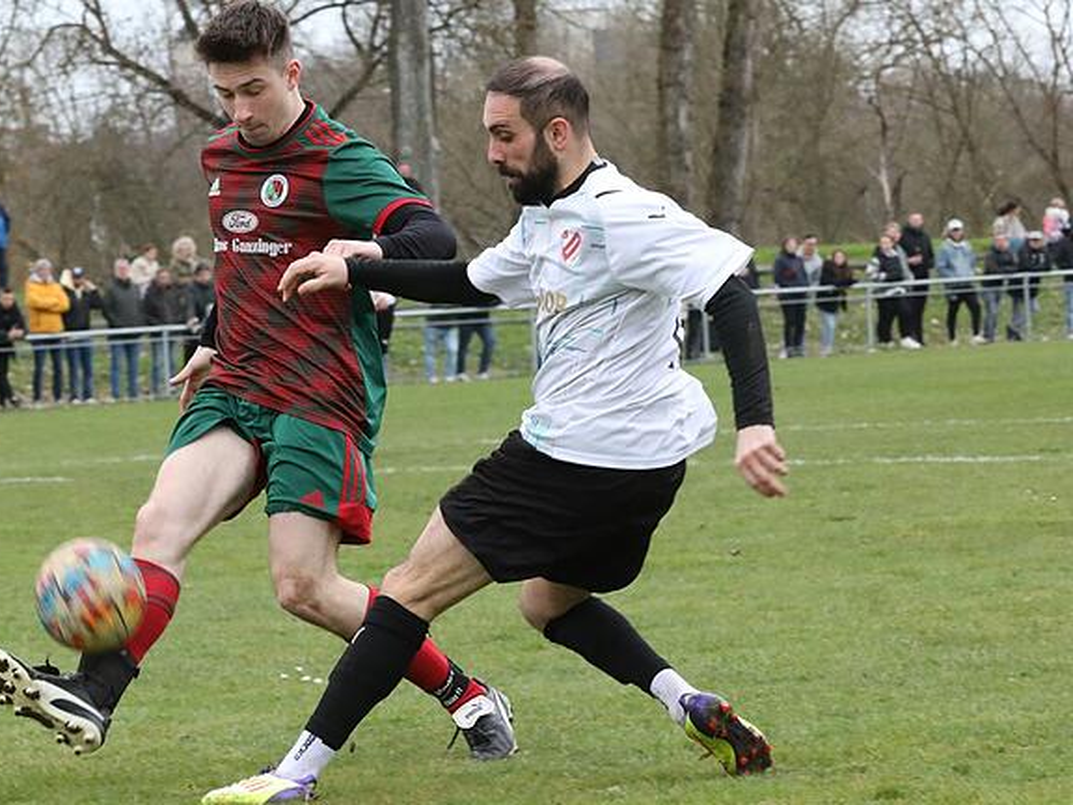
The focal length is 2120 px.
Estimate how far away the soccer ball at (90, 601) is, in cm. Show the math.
Opposite edges: (88, 537), (88, 652)
True span ≈ 28.8 cm
Span in pixels = 652 − 537 = 115 px
Distance from the camera = focal length × true span / span in pixels = 2120 × 28.8 / 115 = 530.9 cm
